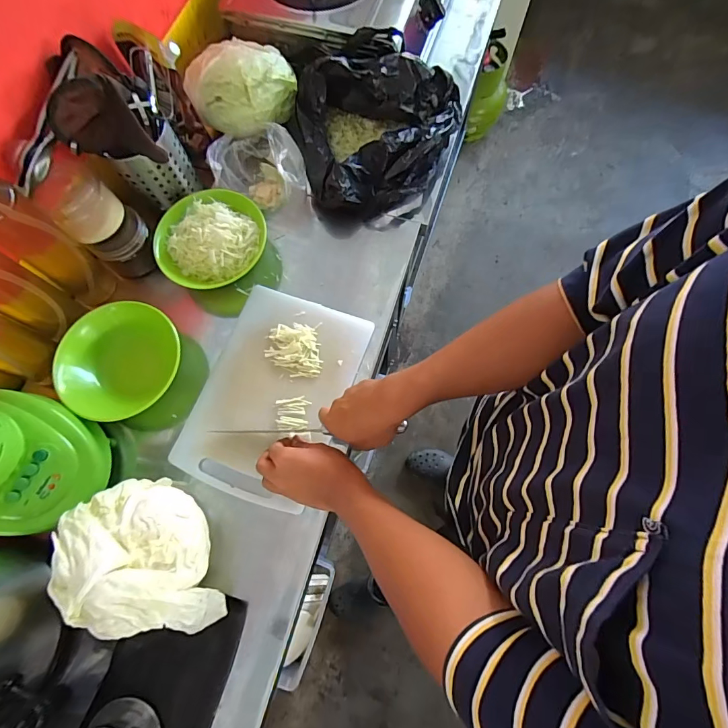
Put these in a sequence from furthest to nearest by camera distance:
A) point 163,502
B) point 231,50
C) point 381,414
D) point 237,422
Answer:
point 231,50 → point 237,422 → point 163,502 → point 381,414

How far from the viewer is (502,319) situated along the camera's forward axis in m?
0.41

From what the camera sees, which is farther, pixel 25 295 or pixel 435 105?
pixel 435 105

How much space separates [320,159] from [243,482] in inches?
20.23

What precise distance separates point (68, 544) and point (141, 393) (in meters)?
0.20

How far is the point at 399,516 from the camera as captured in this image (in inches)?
16.18

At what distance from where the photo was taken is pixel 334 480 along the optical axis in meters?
0.46

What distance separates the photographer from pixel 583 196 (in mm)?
1594

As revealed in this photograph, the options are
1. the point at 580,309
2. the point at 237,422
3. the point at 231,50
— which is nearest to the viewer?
the point at 580,309

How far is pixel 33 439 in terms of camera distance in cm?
50.8

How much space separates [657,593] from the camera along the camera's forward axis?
180 mm

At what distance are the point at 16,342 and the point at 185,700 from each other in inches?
19.57

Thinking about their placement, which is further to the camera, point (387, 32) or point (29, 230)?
point (387, 32)

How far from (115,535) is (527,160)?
1826mm

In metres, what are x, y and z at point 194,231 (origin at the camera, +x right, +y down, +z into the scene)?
(-0.255, -0.200, 0.612)

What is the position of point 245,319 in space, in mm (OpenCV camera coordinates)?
(-187, -70, 642)

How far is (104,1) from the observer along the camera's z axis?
1.894 feet

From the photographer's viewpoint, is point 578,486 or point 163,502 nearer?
point 578,486

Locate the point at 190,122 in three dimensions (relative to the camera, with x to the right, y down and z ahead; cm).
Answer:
(-28.6, -39.9, 67.0)

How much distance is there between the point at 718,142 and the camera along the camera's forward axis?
1632 mm

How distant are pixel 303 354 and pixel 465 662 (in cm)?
43.1

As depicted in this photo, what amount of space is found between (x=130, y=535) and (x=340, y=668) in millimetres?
982

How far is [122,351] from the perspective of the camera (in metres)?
0.58
